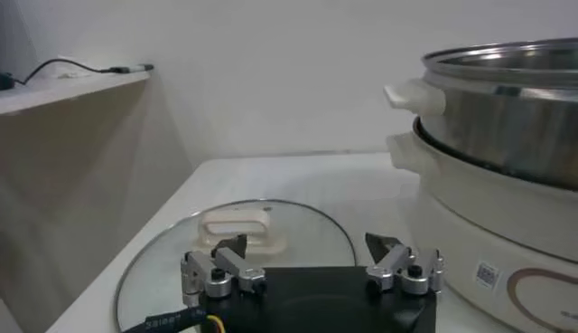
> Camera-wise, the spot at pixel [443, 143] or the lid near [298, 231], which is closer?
the spot at pixel [443, 143]
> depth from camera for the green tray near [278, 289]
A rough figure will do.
No green tray in view, so I can't say.
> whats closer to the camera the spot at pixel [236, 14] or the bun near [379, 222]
I can't see the bun here.
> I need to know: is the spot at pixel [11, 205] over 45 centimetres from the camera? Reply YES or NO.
YES
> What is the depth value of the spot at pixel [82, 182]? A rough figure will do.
about 77 centimetres
